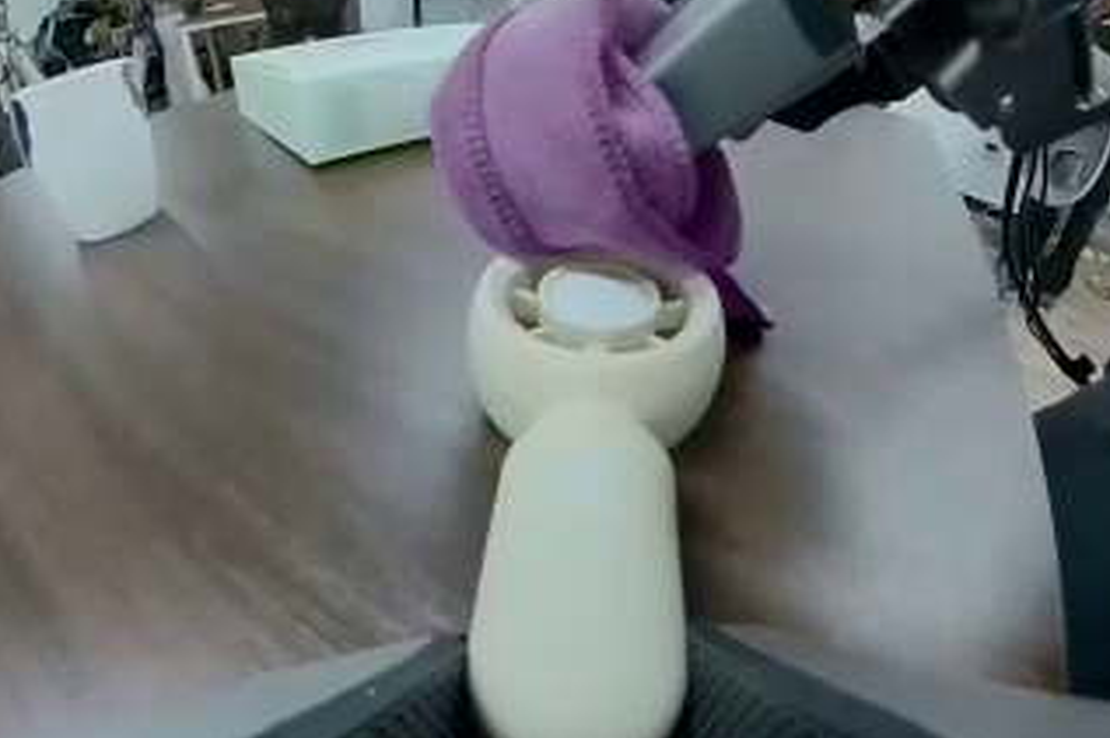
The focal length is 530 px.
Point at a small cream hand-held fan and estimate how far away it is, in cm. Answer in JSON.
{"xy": [586, 438], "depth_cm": 10.7}
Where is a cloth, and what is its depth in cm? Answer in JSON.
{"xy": [579, 145], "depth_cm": 11.5}
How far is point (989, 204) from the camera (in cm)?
230.8
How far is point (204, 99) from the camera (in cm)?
51.5
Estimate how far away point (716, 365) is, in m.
0.126
